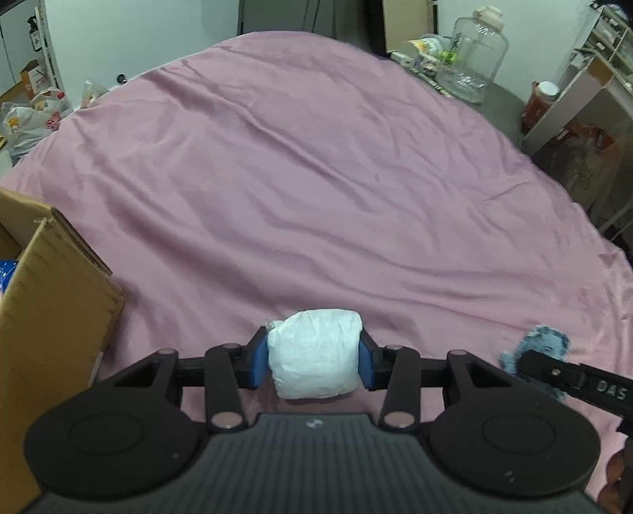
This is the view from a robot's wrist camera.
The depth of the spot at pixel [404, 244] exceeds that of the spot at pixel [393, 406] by 6.2 inches.
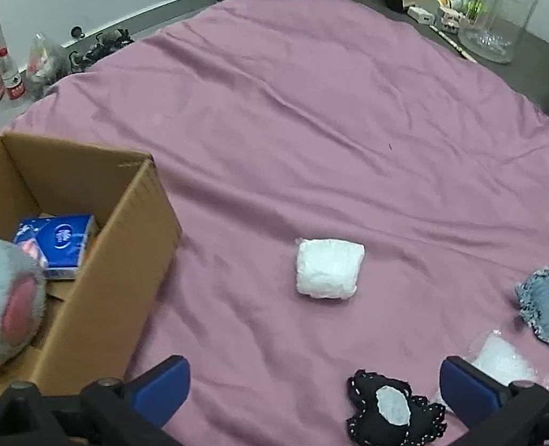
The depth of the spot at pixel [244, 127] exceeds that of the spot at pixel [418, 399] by 6.4 inches.
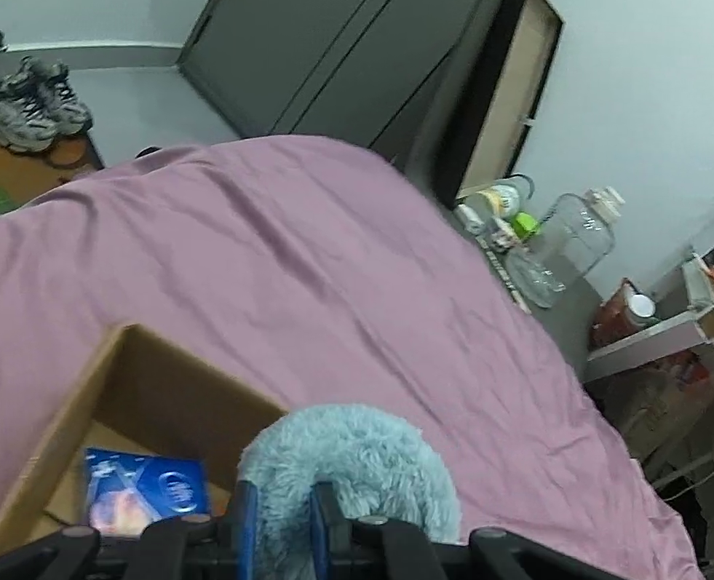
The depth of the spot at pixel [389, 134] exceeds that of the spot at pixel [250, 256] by 32.8 inches.
